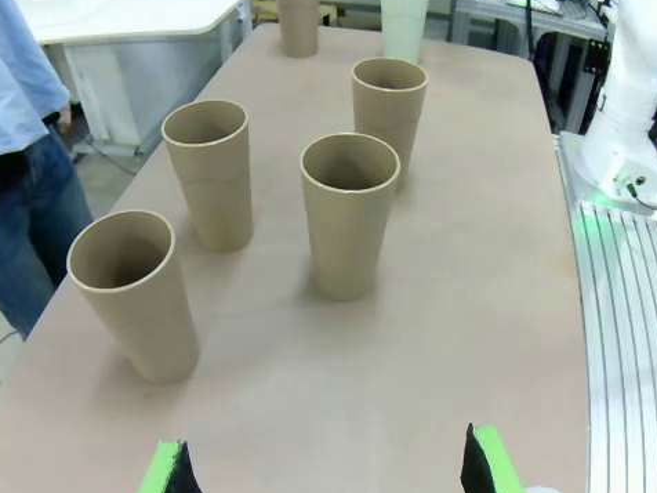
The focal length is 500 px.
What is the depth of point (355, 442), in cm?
43.1
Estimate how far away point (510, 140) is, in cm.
70.3
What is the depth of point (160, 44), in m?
2.27
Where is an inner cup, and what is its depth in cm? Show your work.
Position in the image: (120, 247)
Opposite edges: (69, 269), (171, 230)
Span in pixels = sqrt((171 - 69)**2 + (269 - 230)**2) = 109 px
Physical span ~ 8.7 cm
Distance from the camera = focal length * physical span / span in pixels = 500 * 8.7 / 109 = 39.9 cm
